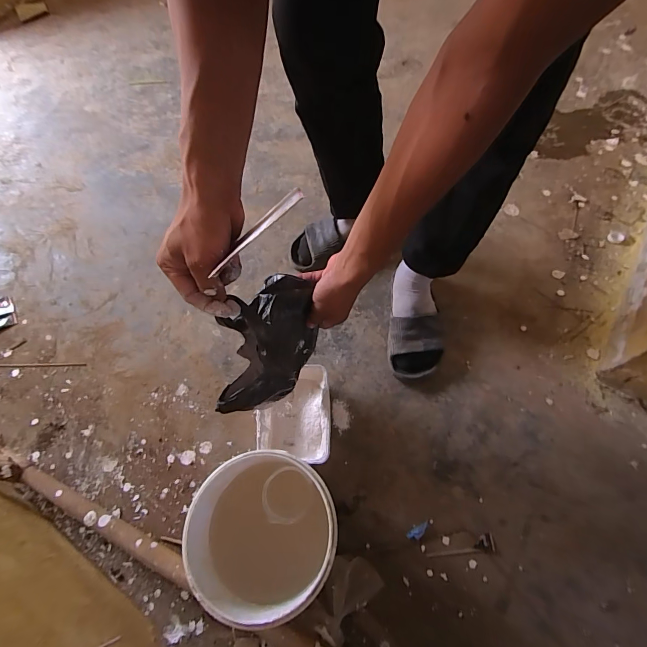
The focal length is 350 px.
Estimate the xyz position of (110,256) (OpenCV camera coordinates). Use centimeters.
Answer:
(-50.4, -15.7, 84.3)

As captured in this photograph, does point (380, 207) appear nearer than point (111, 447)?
Yes

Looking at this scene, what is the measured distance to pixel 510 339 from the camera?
705 mm

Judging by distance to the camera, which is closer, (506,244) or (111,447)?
(111,447)

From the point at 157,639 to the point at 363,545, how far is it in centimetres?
32.3

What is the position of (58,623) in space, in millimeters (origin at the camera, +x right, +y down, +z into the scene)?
(-313, 355, 412)

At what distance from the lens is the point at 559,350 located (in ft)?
2.262

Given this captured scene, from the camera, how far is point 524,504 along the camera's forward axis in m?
0.569

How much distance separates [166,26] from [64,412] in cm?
140.6

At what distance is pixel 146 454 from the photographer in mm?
637

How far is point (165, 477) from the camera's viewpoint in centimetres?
61.9

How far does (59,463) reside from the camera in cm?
63.3

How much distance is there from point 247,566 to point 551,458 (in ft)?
1.714

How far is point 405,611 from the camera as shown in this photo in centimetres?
51.9

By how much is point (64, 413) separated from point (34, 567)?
0.909 ft

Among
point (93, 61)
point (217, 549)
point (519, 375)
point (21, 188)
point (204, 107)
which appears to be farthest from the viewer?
point (93, 61)

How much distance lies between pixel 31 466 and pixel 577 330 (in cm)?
103.3

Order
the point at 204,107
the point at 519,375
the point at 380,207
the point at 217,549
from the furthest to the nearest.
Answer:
1. the point at 519,375
2. the point at 217,549
3. the point at 380,207
4. the point at 204,107

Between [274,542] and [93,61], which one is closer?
[274,542]

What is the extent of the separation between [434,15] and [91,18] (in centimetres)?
129.4

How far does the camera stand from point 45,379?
2.317 feet

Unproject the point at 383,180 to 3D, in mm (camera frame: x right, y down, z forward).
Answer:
(62, -147, 365)

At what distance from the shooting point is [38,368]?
2.357ft
